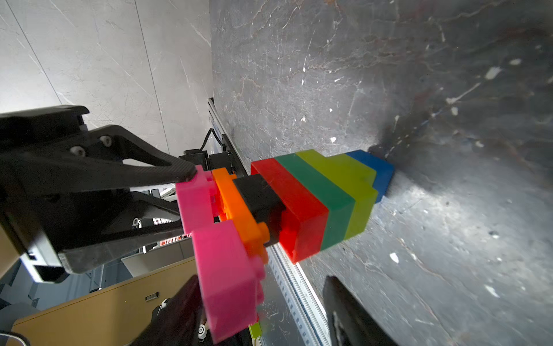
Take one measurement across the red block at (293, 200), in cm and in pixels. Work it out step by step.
Physical span ≈ 7.3 cm
Edge pixels: (276, 157), (314, 253)
Apparent span = √((314 − 276)² + (253 − 157)²) = 103 px
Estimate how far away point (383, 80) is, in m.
0.146
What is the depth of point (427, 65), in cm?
12.1
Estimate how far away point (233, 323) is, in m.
0.082
